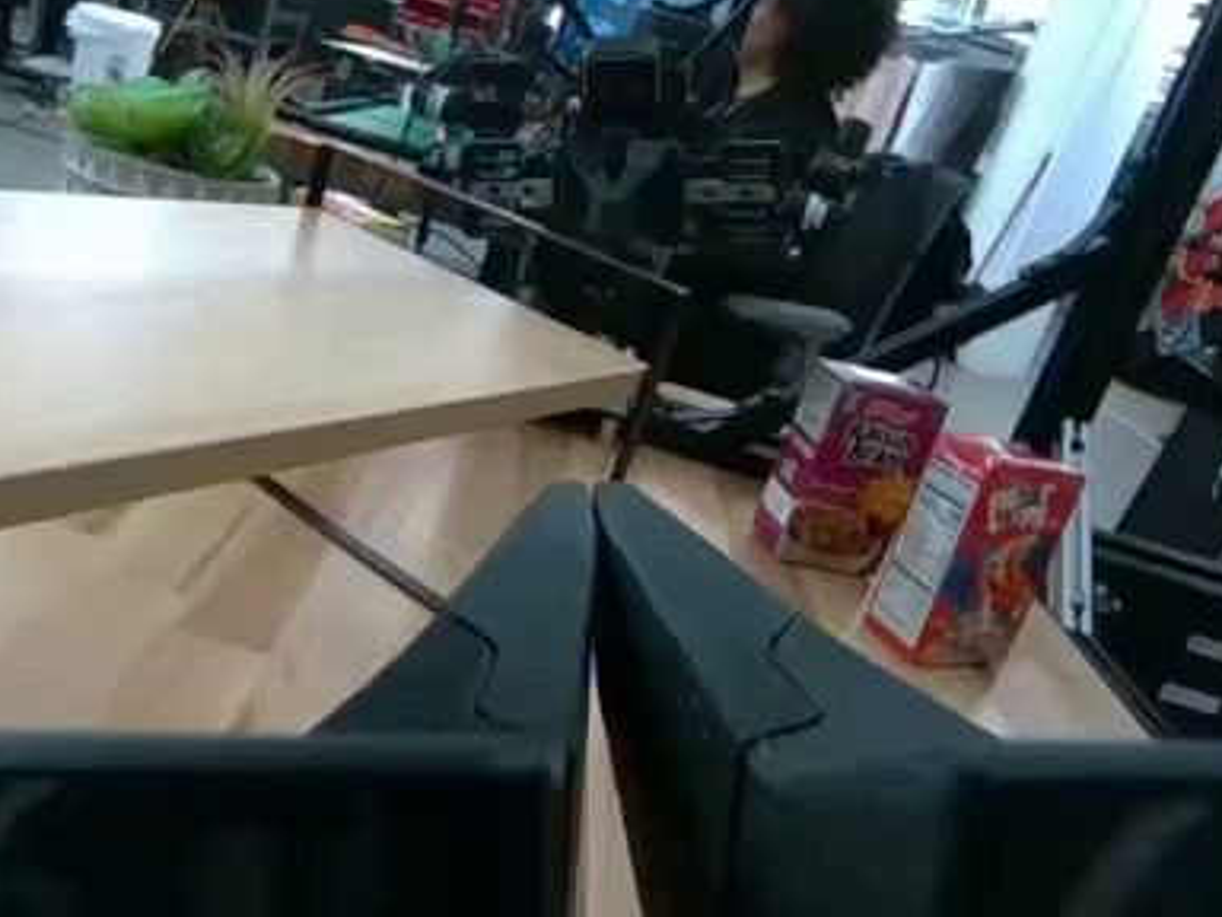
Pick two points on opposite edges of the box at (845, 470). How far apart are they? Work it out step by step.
Real size ≈ 12.8 cm
Edge pixels: (809, 565), (884, 373)
Size in the image = √((884 - 809)² + (565 - 373)²) = 206 px
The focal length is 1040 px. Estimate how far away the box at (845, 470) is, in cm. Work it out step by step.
Depth = focal length · real size / size in the image = 1040 · 12.8 / 206 = 64.6 cm
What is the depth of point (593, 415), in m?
0.768
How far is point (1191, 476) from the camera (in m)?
3.467
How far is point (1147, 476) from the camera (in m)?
3.691
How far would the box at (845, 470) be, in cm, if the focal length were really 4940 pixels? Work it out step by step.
Depth = focal length · real size / size in the image = 4940 · 12.8 / 206 = 307.0 cm
